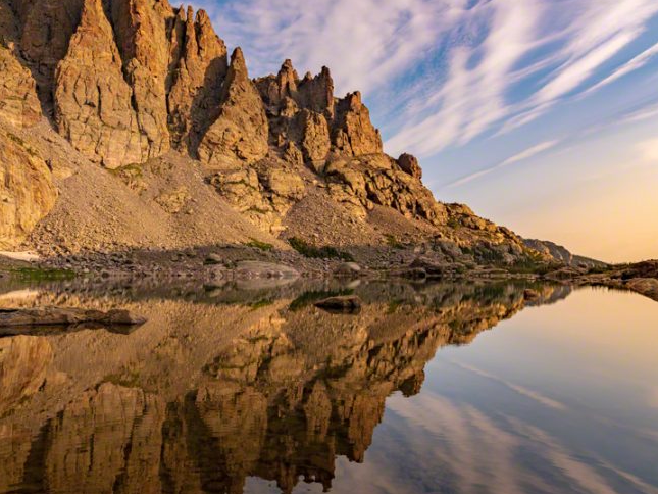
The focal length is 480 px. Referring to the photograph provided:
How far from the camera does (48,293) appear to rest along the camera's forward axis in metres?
42.4

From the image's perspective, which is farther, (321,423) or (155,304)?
(155,304)

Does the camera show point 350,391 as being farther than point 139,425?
Yes

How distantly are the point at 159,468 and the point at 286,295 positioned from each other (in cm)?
4546

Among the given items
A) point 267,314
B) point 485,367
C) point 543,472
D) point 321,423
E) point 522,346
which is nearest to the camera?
point 543,472

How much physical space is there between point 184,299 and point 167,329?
18.2 m

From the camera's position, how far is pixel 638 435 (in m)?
10.5

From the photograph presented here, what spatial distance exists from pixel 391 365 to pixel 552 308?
28054 mm

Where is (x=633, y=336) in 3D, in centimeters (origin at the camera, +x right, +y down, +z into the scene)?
(1480, 445, 2482)

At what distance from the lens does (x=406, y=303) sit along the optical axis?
44.3m

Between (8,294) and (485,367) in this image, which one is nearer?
(485,367)

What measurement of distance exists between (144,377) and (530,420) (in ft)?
35.2

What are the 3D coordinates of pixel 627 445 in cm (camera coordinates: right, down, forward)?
(581, 393, 986)

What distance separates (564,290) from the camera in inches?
2648

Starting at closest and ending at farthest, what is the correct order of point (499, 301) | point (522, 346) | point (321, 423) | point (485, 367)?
point (321, 423) → point (485, 367) → point (522, 346) → point (499, 301)

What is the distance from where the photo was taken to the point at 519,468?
867 centimetres

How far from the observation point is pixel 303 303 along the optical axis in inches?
1675

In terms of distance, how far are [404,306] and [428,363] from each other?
2283cm

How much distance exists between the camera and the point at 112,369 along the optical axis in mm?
14751

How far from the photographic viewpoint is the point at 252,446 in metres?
9.05

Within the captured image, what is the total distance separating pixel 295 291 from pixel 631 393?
48383 millimetres

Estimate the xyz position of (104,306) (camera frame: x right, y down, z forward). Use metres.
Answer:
(-15.81, 4.23, 32.02)

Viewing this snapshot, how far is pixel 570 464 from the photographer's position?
29.2 ft
